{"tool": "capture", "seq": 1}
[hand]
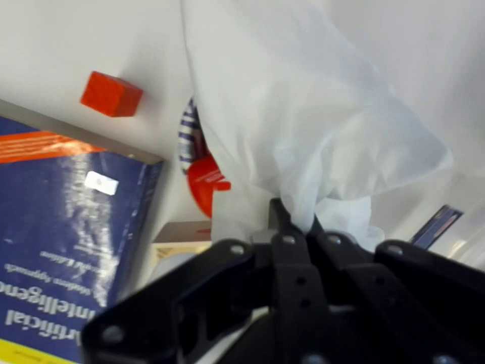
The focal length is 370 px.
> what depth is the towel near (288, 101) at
I'd say 161 mm.
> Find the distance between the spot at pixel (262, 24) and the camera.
It's 170 mm away.
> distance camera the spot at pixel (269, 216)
I'd say 159 mm.
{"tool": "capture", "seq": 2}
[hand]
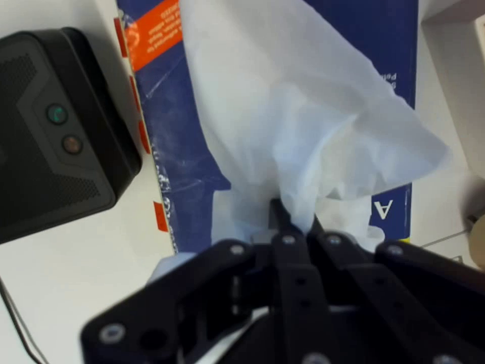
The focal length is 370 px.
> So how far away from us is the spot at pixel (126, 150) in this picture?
It's roughly 284 mm from the lens.
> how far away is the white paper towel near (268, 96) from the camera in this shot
I'd say 164 mm.
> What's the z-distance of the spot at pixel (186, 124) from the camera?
257 mm.
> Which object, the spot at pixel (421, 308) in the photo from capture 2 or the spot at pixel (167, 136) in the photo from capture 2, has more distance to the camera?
The spot at pixel (167, 136) in the photo from capture 2 sits farther back.
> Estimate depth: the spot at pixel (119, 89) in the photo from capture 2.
Around 288 mm.
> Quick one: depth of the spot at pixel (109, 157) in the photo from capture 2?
Looks like 250 mm.
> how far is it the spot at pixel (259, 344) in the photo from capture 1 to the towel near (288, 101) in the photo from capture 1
roughly 106 mm
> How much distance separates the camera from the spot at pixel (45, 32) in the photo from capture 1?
The depth is 333 mm.
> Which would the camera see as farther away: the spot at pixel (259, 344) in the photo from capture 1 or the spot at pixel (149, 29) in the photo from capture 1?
The spot at pixel (149, 29) in the photo from capture 1, by depth.
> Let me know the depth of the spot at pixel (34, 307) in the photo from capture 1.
Looks like 338 mm.
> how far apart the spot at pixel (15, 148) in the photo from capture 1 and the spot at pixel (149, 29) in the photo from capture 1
Somewhere around 159 mm.
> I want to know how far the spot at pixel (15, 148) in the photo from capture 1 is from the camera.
Maybe 307 mm.
